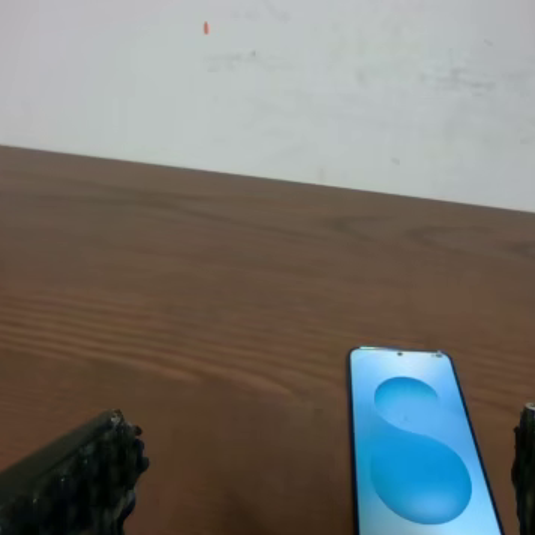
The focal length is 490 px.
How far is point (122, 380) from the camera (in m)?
0.32
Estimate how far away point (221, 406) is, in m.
0.30
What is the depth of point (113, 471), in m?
0.09
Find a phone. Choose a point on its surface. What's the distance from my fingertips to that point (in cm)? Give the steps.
Where the fingertips would meet: at (326, 444), depth ≈ 9.5 cm
Phone: at (423, 490), depth ≈ 26.1 cm
Forward = object depth - fingertip depth = 26.1 - 9.5 = 16.6 cm
Right of the fingertips ≈ 5.0 cm
Down from the fingertips ≈ 8.4 cm
Distance = √(forward² + right² + down²) = √(16.6² + 5.0² + 8.4²) = 19.3 cm
